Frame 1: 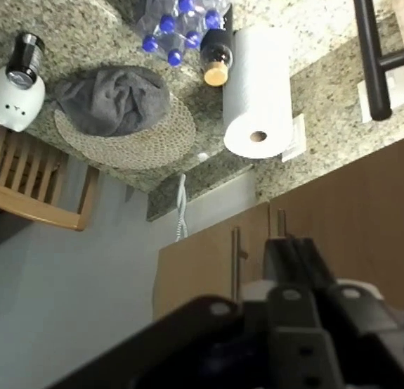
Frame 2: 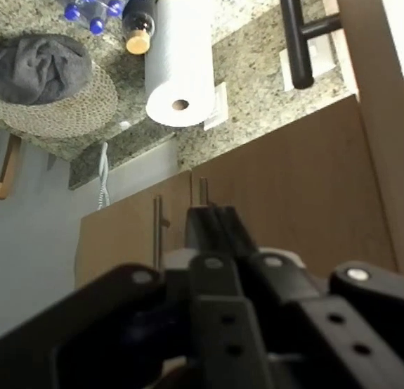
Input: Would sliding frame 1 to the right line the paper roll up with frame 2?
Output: No.
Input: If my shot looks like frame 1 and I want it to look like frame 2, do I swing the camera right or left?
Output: Right.
